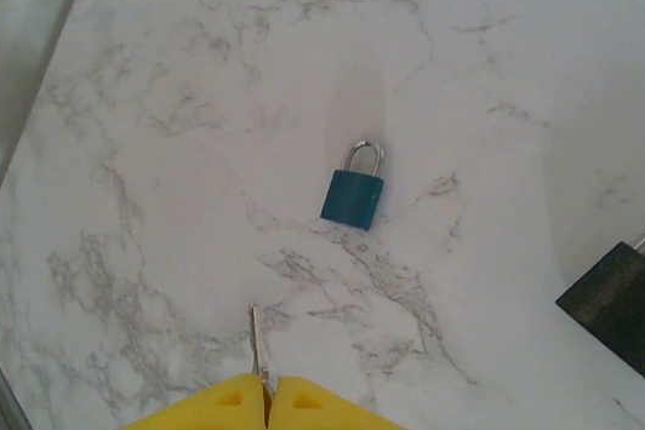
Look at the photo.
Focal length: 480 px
How wide is the blue padlock at (353, 191) from the gripper's point of view (centimetres)? Leave out the unit.
2.3
I'd like the distance from the camera to the blue padlock at (353, 191). In centimetres, please. Leave out the unit.
21.5
